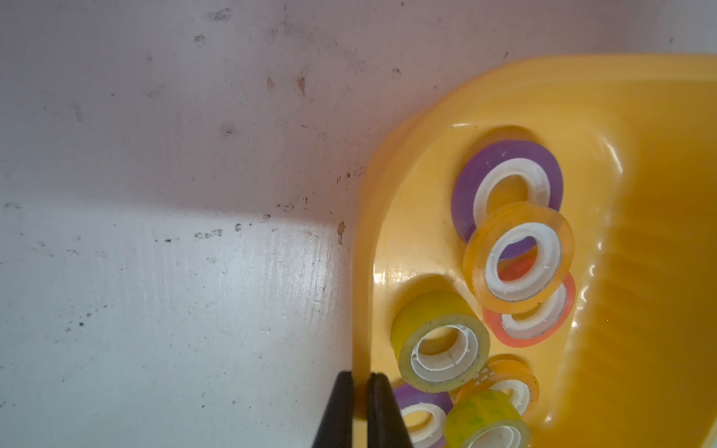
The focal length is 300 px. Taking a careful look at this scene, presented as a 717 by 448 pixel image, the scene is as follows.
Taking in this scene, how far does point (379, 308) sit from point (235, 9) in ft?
0.456

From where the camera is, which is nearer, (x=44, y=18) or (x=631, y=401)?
(x=44, y=18)

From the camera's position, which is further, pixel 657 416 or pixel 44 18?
pixel 657 416

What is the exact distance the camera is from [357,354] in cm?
9.0

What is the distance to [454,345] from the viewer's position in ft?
0.551

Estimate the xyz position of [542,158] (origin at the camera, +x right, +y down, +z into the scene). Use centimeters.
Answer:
(8.6, -2.9, 13.9)

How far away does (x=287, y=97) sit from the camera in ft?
0.396

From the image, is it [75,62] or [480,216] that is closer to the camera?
[75,62]

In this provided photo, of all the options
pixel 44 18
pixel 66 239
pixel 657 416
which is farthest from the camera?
pixel 657 416

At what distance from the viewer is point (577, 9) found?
127 mm

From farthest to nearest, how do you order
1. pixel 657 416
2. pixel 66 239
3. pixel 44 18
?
pixel 657 416 > pixel 66 239 > pixel 44 18

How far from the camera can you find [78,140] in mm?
113

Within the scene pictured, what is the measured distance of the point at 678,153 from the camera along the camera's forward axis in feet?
0.443

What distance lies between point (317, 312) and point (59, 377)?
0.128 meters

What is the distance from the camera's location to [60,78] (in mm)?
106

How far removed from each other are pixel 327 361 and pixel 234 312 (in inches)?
2.29

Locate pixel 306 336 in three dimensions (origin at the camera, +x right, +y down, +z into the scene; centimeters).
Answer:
(-2.8, 5.7, 16.0)

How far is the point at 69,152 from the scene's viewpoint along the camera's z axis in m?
0.114

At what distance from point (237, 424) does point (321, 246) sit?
115 mm

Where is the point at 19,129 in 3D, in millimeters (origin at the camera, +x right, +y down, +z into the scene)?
(-125, -33, 109)

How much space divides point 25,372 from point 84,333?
1.34 inches

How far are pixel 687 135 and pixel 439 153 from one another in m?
0.105

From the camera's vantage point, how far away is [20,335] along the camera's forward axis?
13.4cm
